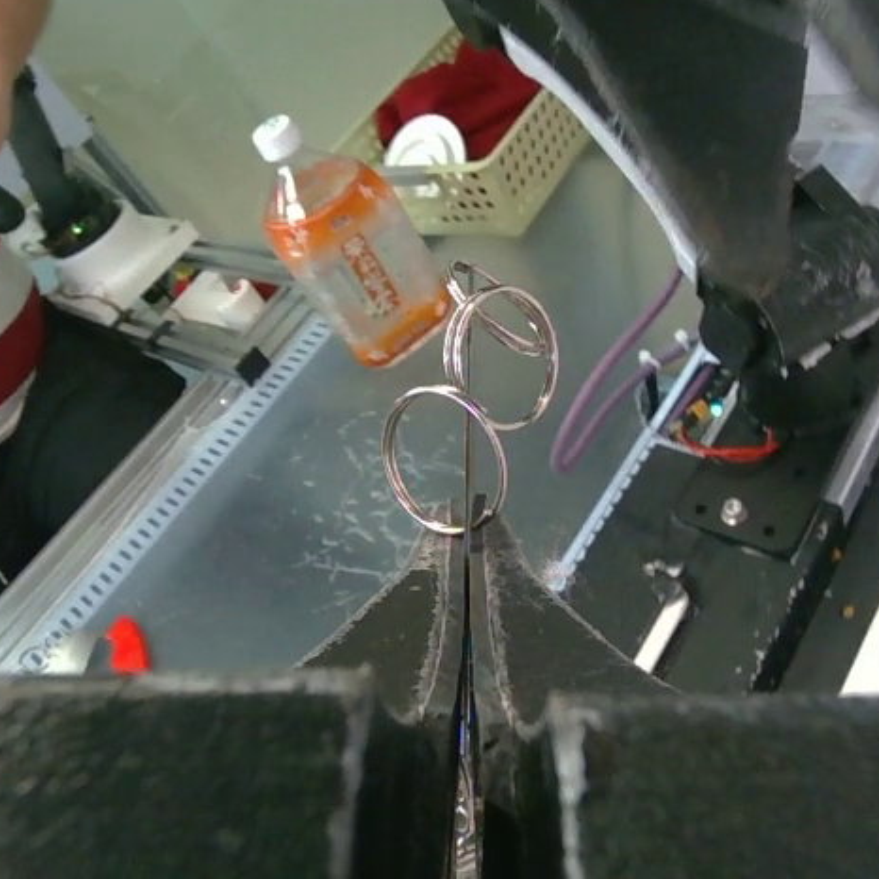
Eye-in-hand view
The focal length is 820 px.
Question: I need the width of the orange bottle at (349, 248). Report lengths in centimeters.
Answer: 9 cm

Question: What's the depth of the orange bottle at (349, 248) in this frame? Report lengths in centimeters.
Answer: 58 cm

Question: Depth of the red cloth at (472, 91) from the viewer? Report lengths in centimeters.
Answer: 79 cm

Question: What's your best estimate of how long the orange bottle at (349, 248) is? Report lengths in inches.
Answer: 8 in

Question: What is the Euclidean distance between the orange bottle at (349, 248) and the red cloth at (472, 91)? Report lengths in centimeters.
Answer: 30 cm

